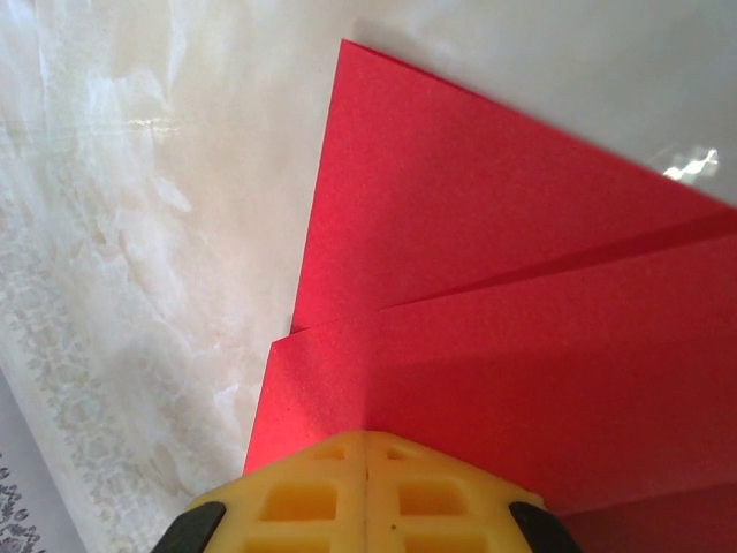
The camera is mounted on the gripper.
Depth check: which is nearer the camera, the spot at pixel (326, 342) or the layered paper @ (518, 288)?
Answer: layered paper @ (518, 288)
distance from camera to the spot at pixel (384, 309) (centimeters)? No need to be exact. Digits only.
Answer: 7
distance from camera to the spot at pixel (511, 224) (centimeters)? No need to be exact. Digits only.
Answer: 6
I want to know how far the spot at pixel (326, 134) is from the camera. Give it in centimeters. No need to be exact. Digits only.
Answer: 7
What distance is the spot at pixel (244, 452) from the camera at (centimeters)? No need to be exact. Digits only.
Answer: 14
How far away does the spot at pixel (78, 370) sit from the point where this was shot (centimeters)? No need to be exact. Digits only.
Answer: 26
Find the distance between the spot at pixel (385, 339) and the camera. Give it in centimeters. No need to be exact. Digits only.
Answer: 8
